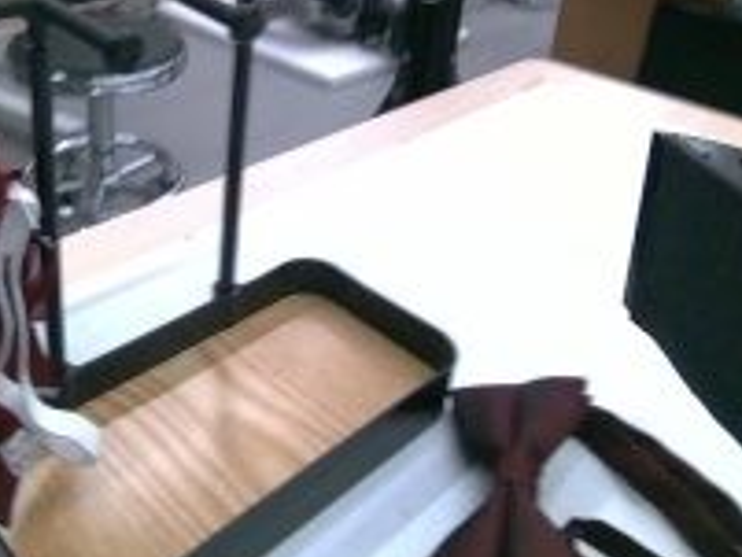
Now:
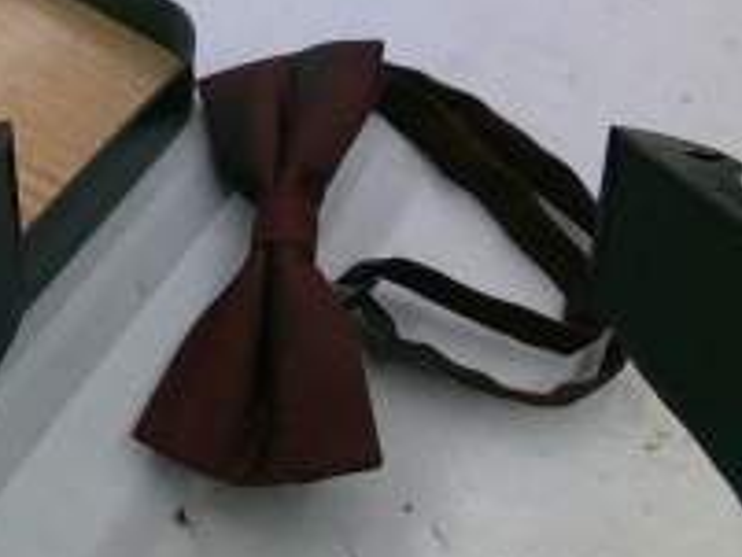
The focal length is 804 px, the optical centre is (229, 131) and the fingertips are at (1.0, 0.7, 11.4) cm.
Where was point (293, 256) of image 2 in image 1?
[525, 493]
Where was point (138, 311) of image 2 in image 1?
[403, 528]
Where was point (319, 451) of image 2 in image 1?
out of view
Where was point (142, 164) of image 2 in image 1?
[407, 436]
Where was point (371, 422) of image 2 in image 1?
out of view
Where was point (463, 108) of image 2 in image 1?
[646, 443]
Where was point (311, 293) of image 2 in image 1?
[538, 521]
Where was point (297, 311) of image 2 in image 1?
[528, 530]
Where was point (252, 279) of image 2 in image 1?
[497, 502]
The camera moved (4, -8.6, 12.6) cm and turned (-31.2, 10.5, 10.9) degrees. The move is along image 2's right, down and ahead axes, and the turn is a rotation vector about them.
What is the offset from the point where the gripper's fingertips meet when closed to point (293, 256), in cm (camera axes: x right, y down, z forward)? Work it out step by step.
Match in image 1: (525, 493)
Lens distortion: small
Corrected for the turn = (525, 493) rotated by (31.2, -10.5, -10.9) degrees = (366, -13)
Parallax in y = -13 - 256 = -269 px
Pixels from centre = -13 - 131 = -144 px
Depth = (focal length × move down - pixels from centre × move ahead) / parallax = (804 × (-8.6) - (-144) × 12.6) / (-269) = (-6914.4 - (-1814.4)) / (-269) = -5100 / (-269) = 19.0 cm
Right of the camera = (x - centre x) × depth / focal length = (293 - 229) × 19.0 / 804 = 1.5 cm
Down from the camera = (y - centre y) × depth / focal length = (256 - 131) × 19.0 / 804 = 3.0 cm
From the fingertips = (right, down, depth) - fingertips = (1.5, 3.0, 19.0) - (1.0, 0.7, 11.4) = (0.5, 2.3, 7.6) cm
Is that point where the fingertips would close? no
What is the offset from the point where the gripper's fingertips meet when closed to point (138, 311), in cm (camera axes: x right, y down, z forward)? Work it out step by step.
Match in image 1: (403, 528)
Lens distortion: small
Corrected for the turn = (403, 528) rotated by (31.2, -10.5, -10.9) degrees = (265, 38)
Parallax in y = 38 - 311 = -273 px
Pixels from centre = 38 - 131 = -93 px
Depth = (focal length × move down - pixels from centre × move ahead) / parallax = (804 × (-8.6) - (-93) × 12.6) / (-273) = (-6914.4 - (-1171.8)) / (-273) = -5742.6 / (-273) = 21.0 cm
Right of the camera = (x - centre x) × depth / focal length = (138 - 229) × 21.0 / 804 = -2.4 cm
Down from the camera = (y - centre y) × depth / focal length = (311 - 131) × 21.0 / 804 = 4.7 cm
From the fingertips = (right, down, depth) - fingertips = (-2.4, 4.7, 21.0) - (1.0, 0.7, 11.4) = (-3.4, 4.0, 9.6) cm
Is that point where the fingertips would close? no
